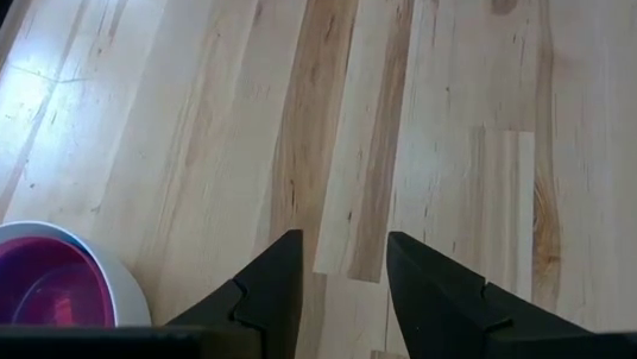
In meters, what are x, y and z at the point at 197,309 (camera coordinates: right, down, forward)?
(-0.020, 0.022, 0.063)

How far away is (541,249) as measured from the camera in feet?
0.77

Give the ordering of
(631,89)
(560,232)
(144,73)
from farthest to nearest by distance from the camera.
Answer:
(144,73)
(631,89)
(560,232)

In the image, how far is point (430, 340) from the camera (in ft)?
0.25

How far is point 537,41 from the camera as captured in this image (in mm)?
277

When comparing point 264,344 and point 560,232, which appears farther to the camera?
point 560,232

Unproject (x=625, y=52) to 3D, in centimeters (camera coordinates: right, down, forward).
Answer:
(20.7, -8.5, 26.3)

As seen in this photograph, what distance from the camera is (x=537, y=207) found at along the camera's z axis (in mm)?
241

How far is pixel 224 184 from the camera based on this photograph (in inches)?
11.22

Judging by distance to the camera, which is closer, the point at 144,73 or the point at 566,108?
the point at 566,108

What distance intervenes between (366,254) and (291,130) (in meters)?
0.11

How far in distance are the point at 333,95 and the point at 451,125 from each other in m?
0.09

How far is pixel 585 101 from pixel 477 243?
12.1 cm

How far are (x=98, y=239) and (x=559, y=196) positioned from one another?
325 mm

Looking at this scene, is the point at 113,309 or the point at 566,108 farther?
the point at 566,108

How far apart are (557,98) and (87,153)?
0.36 meters

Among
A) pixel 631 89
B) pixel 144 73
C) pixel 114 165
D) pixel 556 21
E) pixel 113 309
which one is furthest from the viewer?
pixel 144 73

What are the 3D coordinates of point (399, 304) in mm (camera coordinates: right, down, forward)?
(20, 31, 95)

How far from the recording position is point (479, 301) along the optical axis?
0.07 metres

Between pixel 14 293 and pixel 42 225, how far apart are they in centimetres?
8.1

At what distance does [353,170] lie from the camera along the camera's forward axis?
0.888 ft

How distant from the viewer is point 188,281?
0.872 feet

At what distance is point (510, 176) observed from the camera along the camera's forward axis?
0.822 feet
